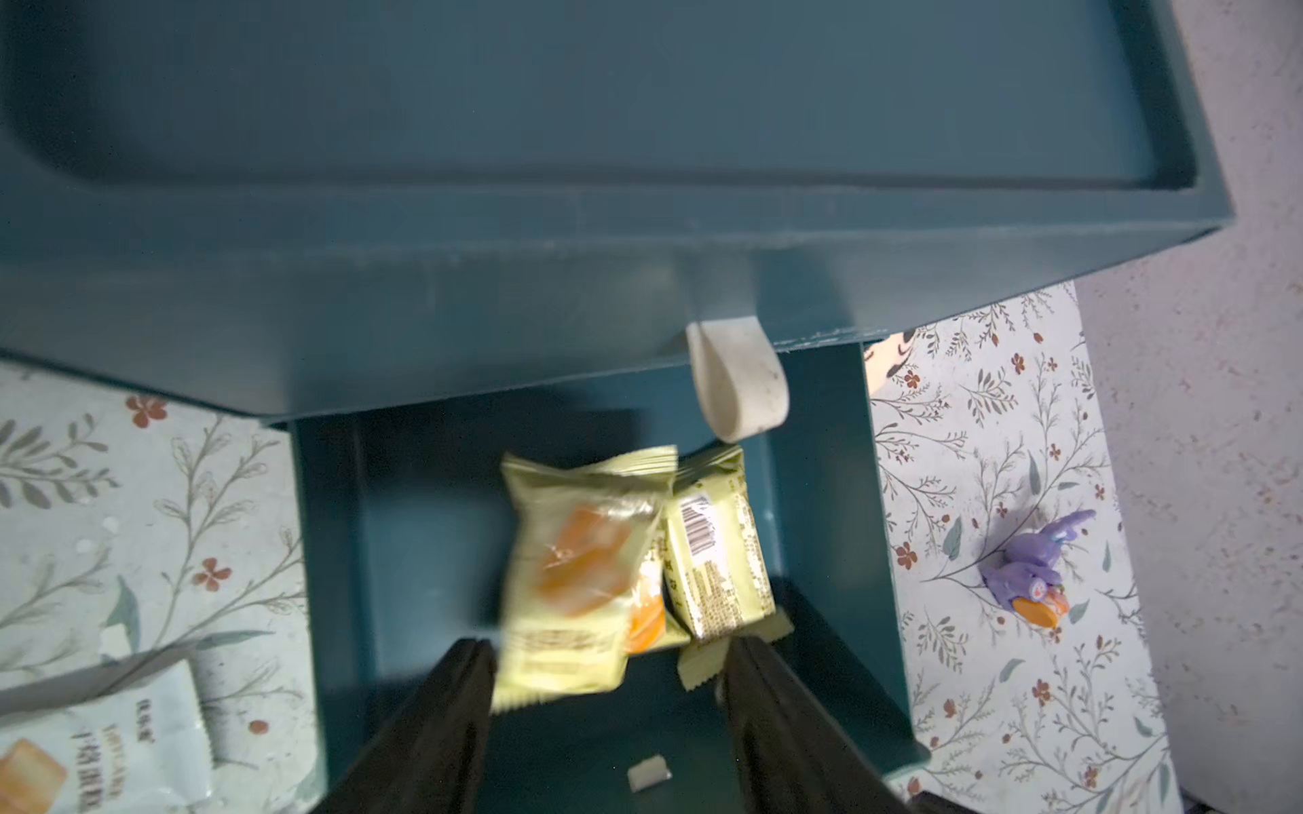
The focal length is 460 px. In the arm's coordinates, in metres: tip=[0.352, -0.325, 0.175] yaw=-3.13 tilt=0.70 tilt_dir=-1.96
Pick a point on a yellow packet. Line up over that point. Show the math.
Yellow packet: at (573, 565)
Going straight down, the gripper lands at: (560, 592)
Error right in the image ~ 0.004 m
Error up in the image ~ 0.009 m
Image right, in the arm's axes = (cos(yaw), sin(yaw)) = (cos(-3.13), sin(-3.13)) = (-1.000, -0.012)
Image up, in the arm's axes = (-sin(yaw), cos(yaw)) = (0.012, -1.000)
Move = error right * image right + error up * image up = 0.004 * (-1.000, -0.012) + 0.009 * (0.012, -1.000) = (-0.004, -0.009) m
Goal = tip + move = (0.352, -0.325) + (-0.004, -0.009) = (0.348, -0.334) m
Length of the move = sqrt((-0.004)**2 + (-0.009)**2) = 0.010 m
Already lined up (within 0.02 m)? 0.010 < 0.02, so yes
